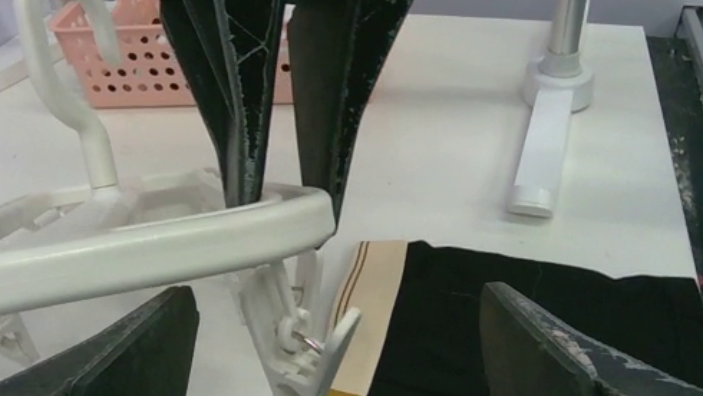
fingertips to the clip located at (309,353) under 6.4 centimeters? Answer in JSON.
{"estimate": true}

